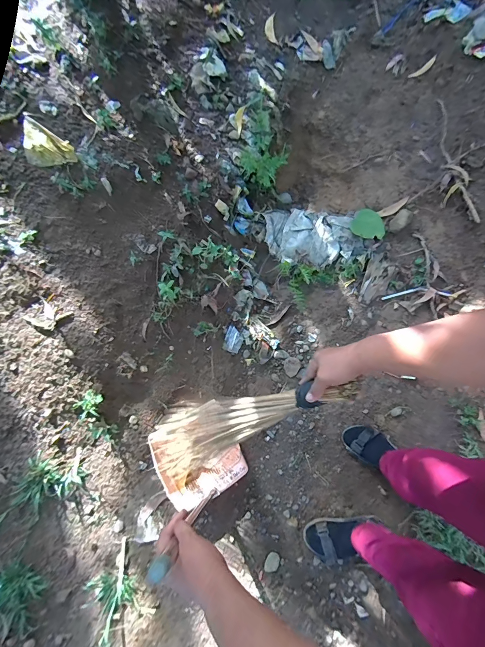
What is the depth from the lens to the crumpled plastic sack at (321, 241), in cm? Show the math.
Edge pixels: (264, 236), (367, 249)
Real size across the view ≈ 40.0 cm
Apparent size = sqrt((367 - 264)^2 + (249 - 236)^2) = 104 px
Focal length ≈ 310 px
Depth = focal length * real size / apparent size = 310 * 40.0 / 104 = 119.2 cm
